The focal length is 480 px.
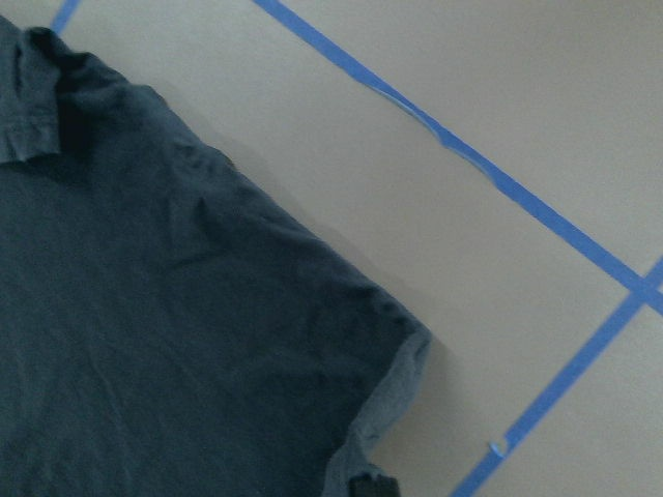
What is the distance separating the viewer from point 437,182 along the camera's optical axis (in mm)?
295

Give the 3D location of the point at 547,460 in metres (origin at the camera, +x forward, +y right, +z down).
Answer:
(0.289, 0.130, 0.129)

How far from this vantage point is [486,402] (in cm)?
29.4

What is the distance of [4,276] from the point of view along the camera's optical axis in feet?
1.064

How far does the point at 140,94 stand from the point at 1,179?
0.114 m

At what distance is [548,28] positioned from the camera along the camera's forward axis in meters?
0.282

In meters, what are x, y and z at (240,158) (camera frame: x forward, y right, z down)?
(0.313, -0.060, -0.058)

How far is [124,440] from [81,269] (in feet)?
0.375

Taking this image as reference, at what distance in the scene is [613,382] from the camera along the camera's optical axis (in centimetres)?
28.2

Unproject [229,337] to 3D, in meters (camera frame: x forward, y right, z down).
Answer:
(0.300, -0.065, 0.057)

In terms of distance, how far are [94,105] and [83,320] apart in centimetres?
14.2

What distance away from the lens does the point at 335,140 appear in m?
0.304

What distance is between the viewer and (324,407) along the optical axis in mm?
291

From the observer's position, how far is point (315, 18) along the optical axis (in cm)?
30.2

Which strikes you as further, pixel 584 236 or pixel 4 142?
pixel 4 142

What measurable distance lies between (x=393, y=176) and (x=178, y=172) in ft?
0.446

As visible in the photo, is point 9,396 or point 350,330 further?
point 9,396

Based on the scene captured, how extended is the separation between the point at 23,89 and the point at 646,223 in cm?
39.4

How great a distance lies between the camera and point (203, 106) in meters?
0.316

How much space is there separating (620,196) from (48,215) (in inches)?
14.26

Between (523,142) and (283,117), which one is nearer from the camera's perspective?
(523,142)
